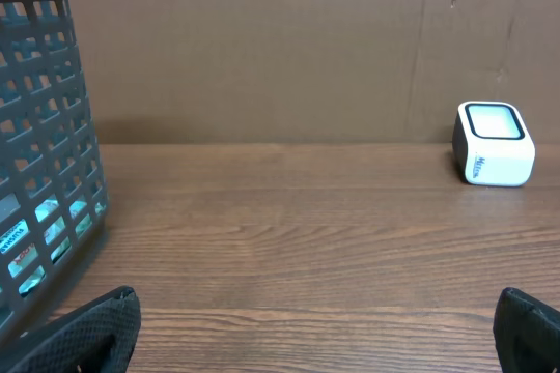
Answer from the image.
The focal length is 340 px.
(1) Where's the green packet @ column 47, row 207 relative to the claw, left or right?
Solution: Left.
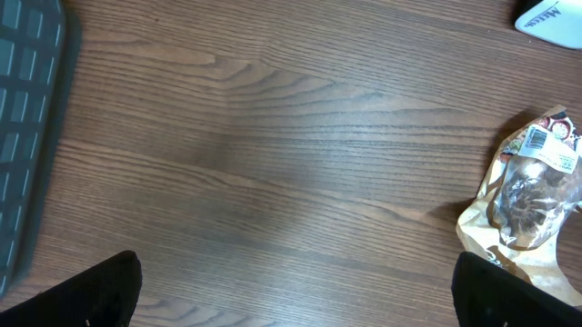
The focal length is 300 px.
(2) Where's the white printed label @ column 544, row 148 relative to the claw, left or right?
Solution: Right.
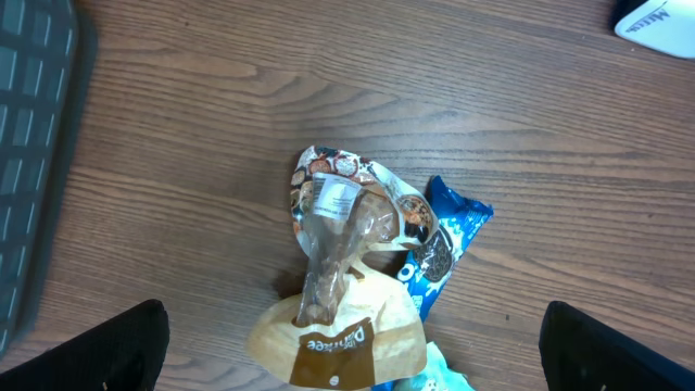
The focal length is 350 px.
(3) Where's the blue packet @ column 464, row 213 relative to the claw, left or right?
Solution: Right.
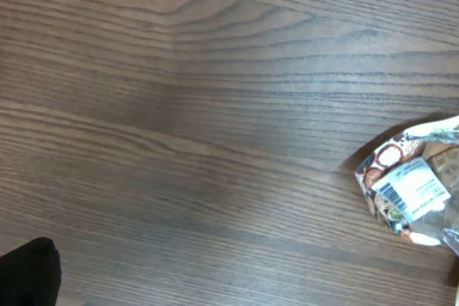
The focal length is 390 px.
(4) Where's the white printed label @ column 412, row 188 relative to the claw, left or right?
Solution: Right.
